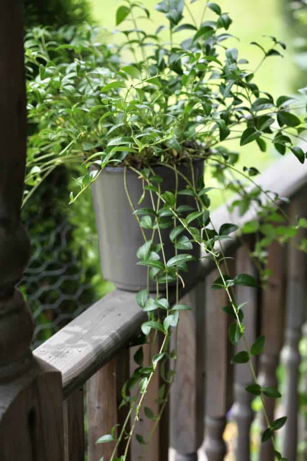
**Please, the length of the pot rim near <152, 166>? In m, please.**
Roughly 0.140m.

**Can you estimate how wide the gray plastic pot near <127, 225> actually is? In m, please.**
Roughly 0.152m.

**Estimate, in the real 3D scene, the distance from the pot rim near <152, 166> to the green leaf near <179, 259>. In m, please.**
Roughly 0.176m.

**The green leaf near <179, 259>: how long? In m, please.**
Roughly 0.035m.

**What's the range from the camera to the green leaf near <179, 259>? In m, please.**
Roughly 1.025m.

